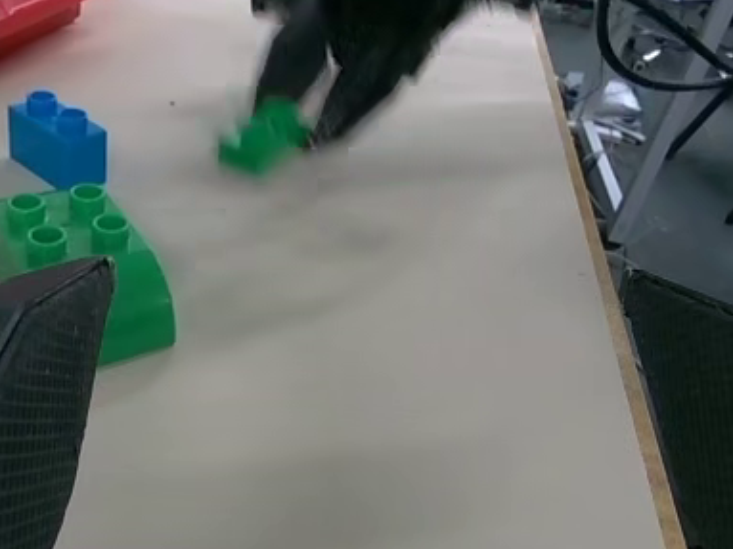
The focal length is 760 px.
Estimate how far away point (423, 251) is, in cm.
24.7
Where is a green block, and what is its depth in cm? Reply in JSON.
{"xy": [272, 134], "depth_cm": 23.9}
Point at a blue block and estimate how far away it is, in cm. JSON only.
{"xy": [56, 142], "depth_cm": 23.6}
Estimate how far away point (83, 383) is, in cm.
8.9
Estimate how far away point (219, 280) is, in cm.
21.5
